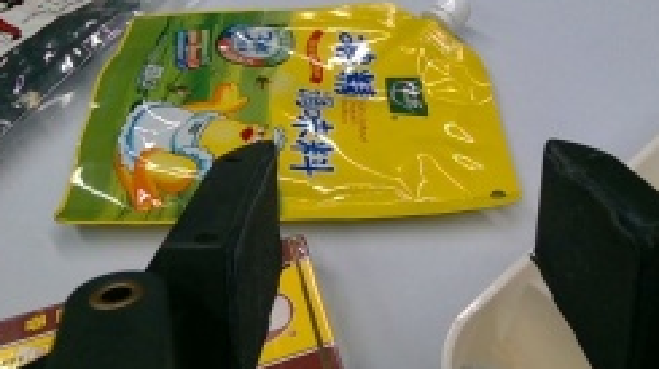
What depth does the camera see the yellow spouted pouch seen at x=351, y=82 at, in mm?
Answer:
308
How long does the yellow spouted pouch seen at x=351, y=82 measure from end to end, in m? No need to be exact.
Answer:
0.20
